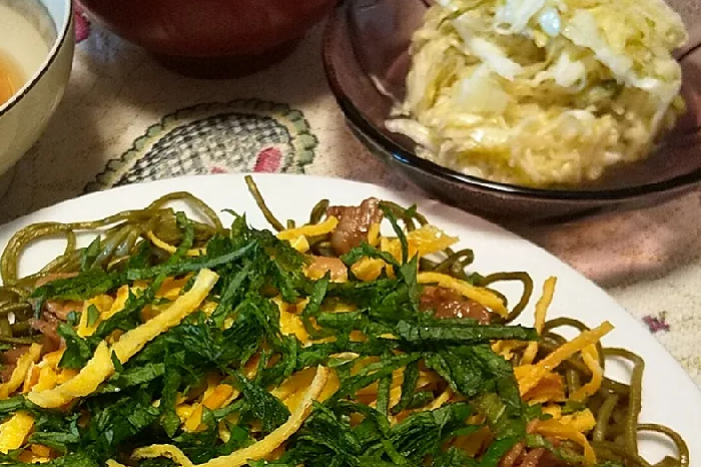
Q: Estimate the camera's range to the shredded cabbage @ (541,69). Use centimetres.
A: 41.4 centimeters
